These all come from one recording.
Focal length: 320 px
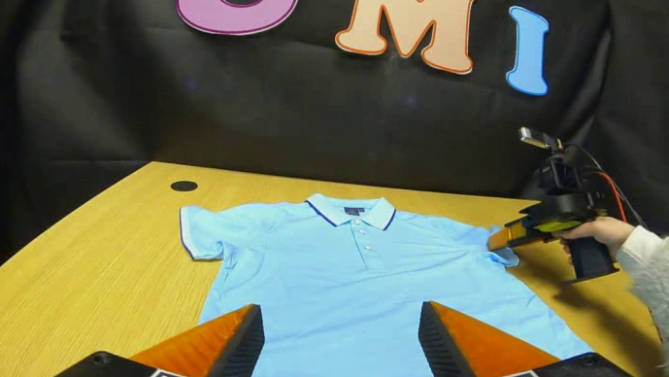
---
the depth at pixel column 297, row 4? 52 centimeters
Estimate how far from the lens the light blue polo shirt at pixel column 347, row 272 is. 34 centimeters
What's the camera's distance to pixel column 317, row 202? 52 centimeters
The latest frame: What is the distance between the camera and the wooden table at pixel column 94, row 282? 23 centimeters
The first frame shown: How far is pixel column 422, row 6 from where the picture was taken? 54 centimeters
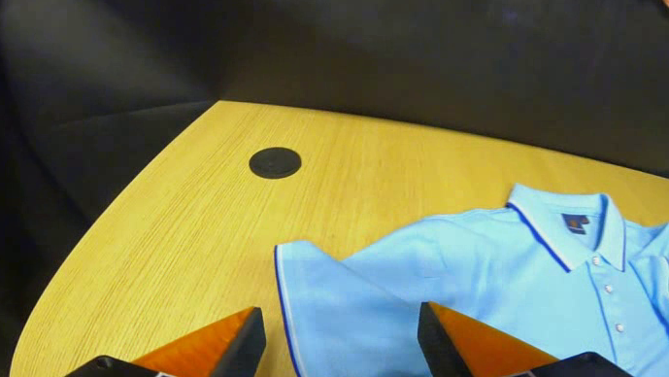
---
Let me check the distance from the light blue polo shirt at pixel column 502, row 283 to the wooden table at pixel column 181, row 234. 23 centimeters
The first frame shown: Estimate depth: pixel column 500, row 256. 41 centimeters
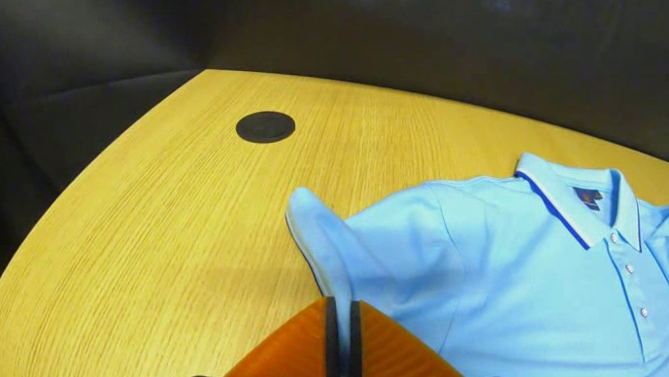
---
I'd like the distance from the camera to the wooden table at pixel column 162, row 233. 17 centimeters
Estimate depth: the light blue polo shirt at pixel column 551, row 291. 16 centimeters
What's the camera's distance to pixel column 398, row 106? 31 centimeters
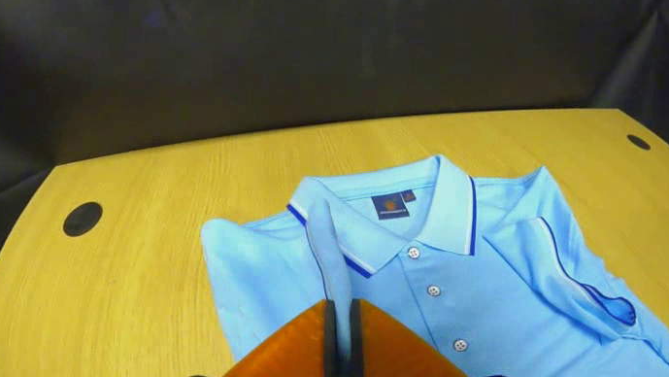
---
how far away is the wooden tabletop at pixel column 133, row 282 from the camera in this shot 19 centimeters
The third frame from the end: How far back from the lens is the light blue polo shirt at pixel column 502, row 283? 19 centimeters
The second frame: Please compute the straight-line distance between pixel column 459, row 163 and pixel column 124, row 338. 34 centimeters
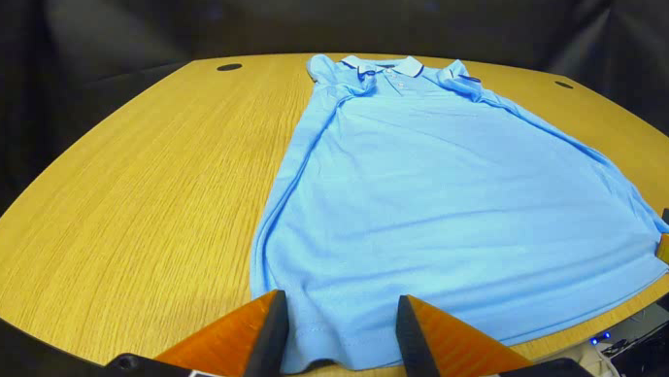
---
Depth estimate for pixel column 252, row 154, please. 26 centimeters
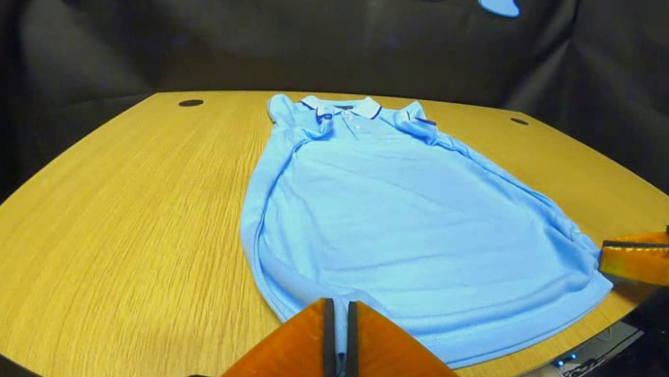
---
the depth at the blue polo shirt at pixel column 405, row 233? 25 centimeters
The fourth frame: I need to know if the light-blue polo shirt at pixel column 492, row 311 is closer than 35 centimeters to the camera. yes
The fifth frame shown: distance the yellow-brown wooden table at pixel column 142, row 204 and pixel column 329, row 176 15 centimeters
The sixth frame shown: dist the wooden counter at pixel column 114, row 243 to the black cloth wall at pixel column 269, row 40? 61 centimeters
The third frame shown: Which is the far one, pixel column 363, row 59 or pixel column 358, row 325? pixel column 363, row 59
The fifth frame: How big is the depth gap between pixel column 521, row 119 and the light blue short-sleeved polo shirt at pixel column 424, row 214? 15 centimeters
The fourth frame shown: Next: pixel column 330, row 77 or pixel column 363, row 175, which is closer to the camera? pixel column 363, row 175
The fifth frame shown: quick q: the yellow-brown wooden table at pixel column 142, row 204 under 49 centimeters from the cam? yes
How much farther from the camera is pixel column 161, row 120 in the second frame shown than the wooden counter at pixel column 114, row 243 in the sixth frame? 17 centimeters
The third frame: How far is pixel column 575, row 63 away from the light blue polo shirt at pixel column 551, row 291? 30 centimeters
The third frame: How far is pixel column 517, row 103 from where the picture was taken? 32 centimeters
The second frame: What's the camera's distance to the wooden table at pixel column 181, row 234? 20 centimeters
